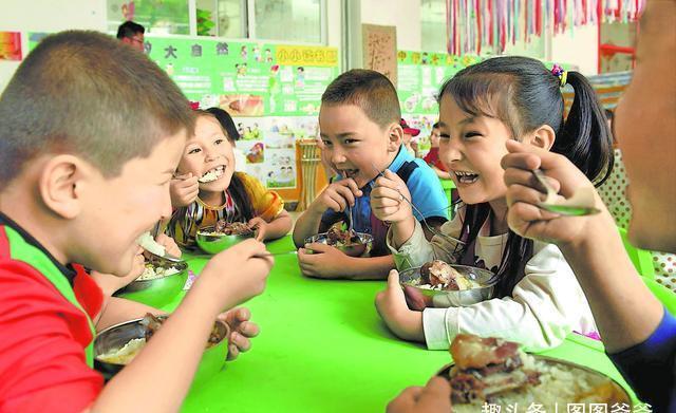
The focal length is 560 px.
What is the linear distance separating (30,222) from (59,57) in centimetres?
20

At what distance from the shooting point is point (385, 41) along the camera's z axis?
5.43m

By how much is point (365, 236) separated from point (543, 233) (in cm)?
88

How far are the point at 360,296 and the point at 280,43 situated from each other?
4.21 m

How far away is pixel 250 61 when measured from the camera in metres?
4.90

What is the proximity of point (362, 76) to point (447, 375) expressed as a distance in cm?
145

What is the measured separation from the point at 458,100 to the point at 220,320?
0.71 metres

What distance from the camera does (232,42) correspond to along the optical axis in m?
4.81

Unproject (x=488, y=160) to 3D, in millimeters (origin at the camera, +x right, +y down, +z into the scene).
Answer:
(322, -100, 1203)

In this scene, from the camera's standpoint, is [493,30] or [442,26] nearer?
[493,30]

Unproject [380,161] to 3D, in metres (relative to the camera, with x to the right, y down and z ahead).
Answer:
(0.14, -0.15, 1.85)

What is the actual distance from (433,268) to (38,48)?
0.73 meters

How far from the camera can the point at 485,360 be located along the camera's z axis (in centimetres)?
61

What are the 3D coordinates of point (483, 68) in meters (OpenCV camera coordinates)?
(0.32, -0.31, 1.25)

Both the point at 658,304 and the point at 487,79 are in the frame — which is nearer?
the point at 658,304

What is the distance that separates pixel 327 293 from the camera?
3.94 feet

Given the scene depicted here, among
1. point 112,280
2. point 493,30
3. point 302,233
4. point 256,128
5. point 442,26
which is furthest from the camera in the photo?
point 442,26

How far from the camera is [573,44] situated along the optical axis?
23.1 feet

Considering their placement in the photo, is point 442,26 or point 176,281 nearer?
point 176,281

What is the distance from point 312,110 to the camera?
523 cm

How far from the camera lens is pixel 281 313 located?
1061mm

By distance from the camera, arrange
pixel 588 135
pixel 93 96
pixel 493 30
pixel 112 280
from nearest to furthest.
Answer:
pixel 93 96 → pixel 112 280 → pixel 588 135 → pixel 493 30

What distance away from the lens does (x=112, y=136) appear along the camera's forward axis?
68cm
